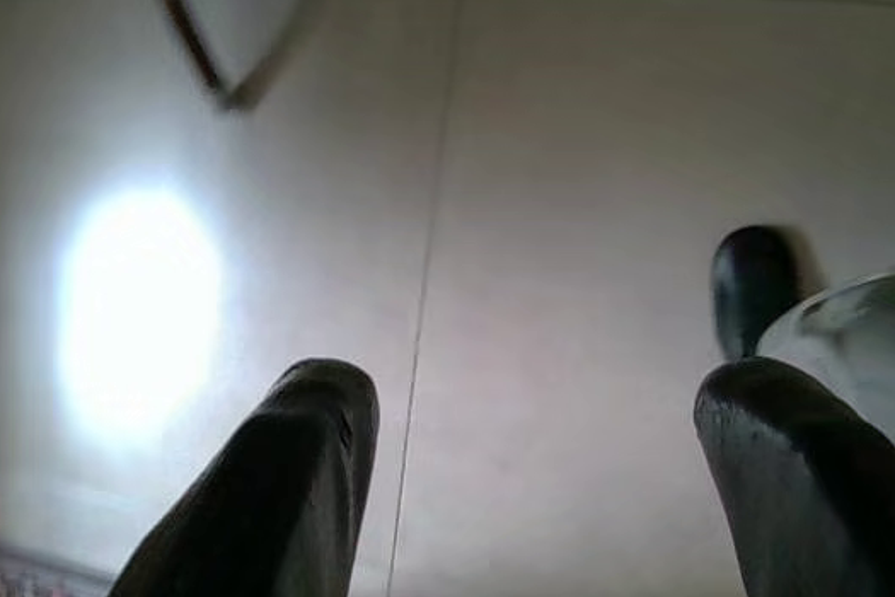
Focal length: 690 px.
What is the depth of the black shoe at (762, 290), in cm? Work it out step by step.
True size ≈ 7.7 cm
Opposite edges: (714, 296), (799, 287)
Apparent size = √((799 - 714)² + (296 - 287)²) = 85 px
Distance from the camera = focal length × true size / apparent size = 690 × 7.7 / 85 = 62.5 cm
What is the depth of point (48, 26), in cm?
83.6
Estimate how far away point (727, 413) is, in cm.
9.3
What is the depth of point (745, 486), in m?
0.088
